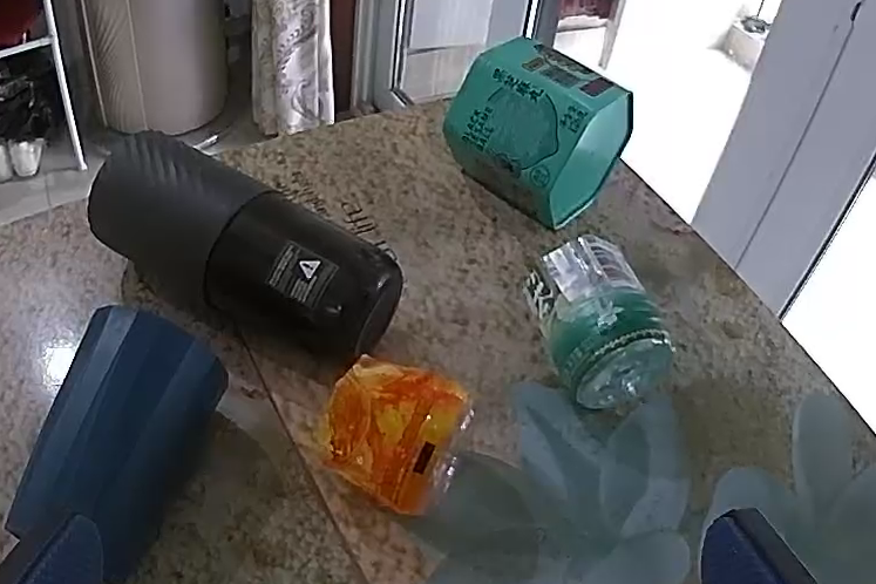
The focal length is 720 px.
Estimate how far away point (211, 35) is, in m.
1.556
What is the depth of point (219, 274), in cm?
35.8
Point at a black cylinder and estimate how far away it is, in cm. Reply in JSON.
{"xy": [216, 240], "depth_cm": 35.4}
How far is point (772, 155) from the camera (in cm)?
73.7
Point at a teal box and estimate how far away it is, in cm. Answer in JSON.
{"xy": [535, 123], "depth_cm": 42.3}
